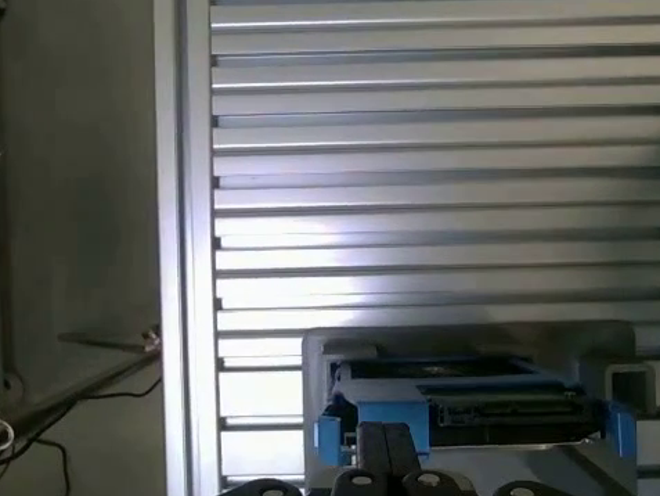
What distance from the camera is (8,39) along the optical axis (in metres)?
1.221

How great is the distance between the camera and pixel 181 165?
1.208 feet

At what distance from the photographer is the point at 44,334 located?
1.194 meters

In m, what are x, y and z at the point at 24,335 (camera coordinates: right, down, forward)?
(-0.672, 0.194, 1.197)

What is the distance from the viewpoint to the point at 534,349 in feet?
1.147

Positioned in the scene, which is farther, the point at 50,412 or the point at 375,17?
the point at 50,412

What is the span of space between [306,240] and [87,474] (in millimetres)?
1098

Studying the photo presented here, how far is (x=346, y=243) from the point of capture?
357 mm

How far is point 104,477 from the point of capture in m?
1.182

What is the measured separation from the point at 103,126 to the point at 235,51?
95.1cm

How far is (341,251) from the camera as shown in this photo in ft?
1.170

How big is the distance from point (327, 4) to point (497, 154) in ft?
0.487

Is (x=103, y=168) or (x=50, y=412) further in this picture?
(x=103, y=168)

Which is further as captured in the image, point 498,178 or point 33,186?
point 33,186

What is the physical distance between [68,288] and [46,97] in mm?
421

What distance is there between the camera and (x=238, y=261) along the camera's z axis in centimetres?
36.0

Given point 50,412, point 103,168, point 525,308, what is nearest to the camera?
point 525,308

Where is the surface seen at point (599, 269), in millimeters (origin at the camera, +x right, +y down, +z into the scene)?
(176, 14, 350)

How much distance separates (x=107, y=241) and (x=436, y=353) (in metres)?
1.012

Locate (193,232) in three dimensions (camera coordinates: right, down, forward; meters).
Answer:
(-0.090, -0.010, 0.361)

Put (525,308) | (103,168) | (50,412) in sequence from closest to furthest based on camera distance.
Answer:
(525,308) → (50,412) → (103,168)

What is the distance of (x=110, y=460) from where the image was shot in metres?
1.182

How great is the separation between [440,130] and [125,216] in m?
0.983
